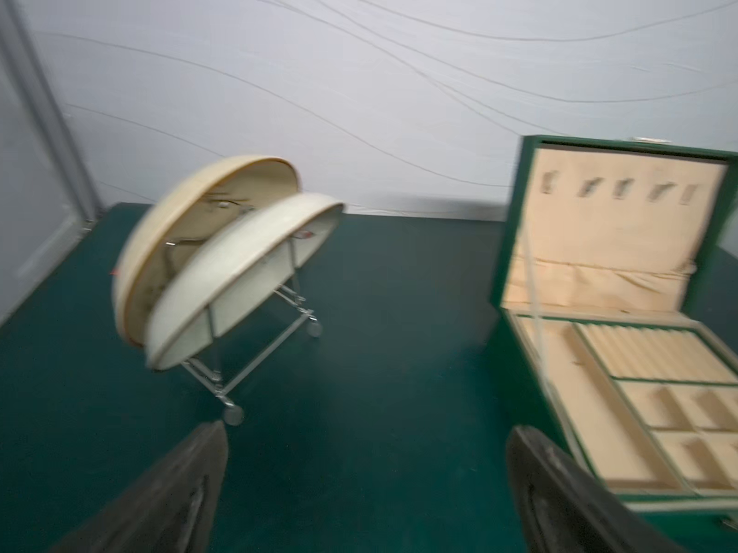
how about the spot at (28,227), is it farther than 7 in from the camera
Yes.
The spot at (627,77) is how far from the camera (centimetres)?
47.6 cm.
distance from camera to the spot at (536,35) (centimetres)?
41.9 cm.
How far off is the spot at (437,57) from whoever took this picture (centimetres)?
41.5 cm.
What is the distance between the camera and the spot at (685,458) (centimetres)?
23.6 cm.
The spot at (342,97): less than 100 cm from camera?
Yes.
